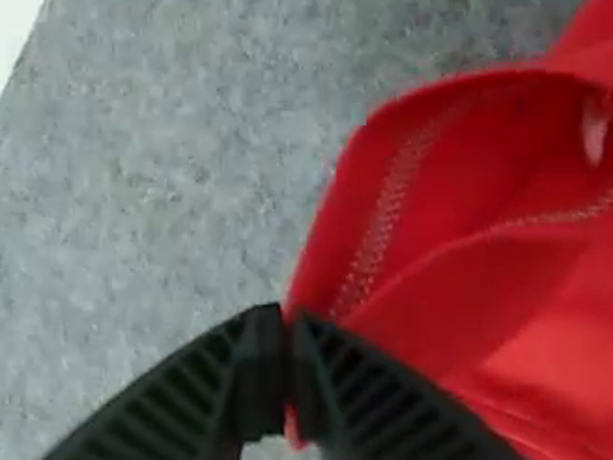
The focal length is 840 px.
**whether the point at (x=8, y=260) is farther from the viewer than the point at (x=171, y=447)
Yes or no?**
Yes.

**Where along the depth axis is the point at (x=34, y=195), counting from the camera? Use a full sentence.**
The estimated depth of the point at (x=34, y=195) from the camera is 34.8cm.

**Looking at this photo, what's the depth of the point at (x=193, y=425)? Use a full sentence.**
By my estimate, the point at (x=193, y=425) is 10.5cm from the camera.

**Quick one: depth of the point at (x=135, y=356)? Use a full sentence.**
The camera is separated from the point at (x=135, y=356) by 32.2cm.

